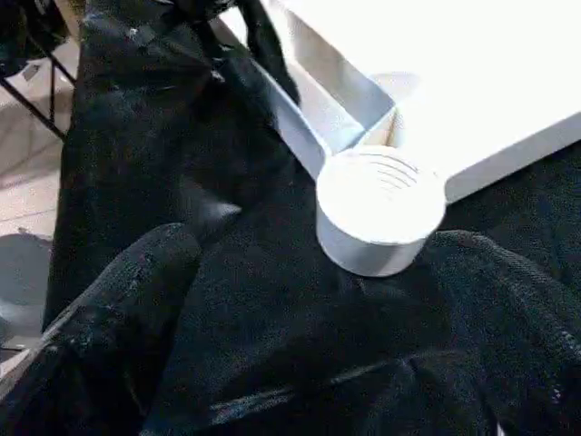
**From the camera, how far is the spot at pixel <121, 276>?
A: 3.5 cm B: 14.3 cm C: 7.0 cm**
C

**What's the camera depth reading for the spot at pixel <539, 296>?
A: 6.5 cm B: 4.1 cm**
A

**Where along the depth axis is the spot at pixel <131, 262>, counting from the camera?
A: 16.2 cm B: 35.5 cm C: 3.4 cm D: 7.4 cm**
D

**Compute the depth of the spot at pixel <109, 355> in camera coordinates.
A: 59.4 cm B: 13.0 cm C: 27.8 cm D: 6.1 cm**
D

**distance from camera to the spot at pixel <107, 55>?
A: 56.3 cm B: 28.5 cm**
B

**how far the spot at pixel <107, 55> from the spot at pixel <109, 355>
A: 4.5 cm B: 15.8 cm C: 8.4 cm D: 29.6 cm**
D

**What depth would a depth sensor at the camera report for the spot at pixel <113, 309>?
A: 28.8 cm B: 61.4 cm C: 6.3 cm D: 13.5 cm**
C

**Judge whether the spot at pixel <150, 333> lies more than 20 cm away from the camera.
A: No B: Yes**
A

